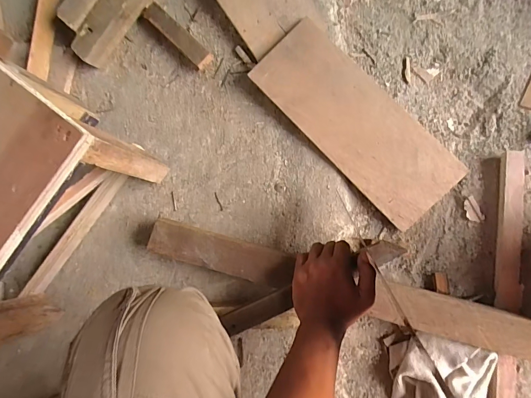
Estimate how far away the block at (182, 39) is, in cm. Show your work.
Opposite edges: (147, 7), (208, 64)
Actual size ≈ 14.2 cm
Size in pixels = √((208 - 147)² + (64 - 7)²) = 83 px
Focal length ≈ 350 px
Depth = focal length · actual size / size in pixels = 350 · 14.2 / 83 = 59.9 cm
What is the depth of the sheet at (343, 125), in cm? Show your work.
Opposite edges: (278, 43), (436, 201)
Actual size ≈ 34.5 cm
Size in pixels = √((436 - 278)² + (201 - 43)²) = 223 px
Depth = focal length · actual size / size in pixels = 350 · 34.5 / 223 = 54.1 cm
